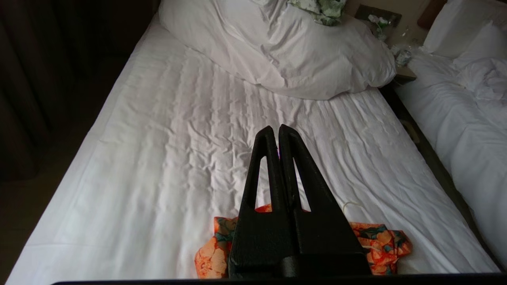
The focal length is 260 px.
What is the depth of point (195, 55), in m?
1.096
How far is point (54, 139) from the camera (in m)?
1.319
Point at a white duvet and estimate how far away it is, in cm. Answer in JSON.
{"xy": [155, 175], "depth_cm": 66.2}
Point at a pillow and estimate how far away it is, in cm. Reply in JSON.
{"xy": [312, 60], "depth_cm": 99.5}
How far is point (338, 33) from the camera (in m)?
1.020
